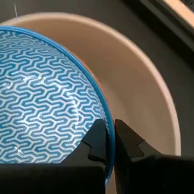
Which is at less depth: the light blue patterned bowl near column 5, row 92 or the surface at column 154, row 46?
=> The light blue patterned bowl near column 5, row 92
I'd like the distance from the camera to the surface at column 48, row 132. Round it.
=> 5 inches
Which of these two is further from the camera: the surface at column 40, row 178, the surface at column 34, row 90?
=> The surface at column 34, row 90
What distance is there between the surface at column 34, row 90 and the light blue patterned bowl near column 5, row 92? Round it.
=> 1 inch
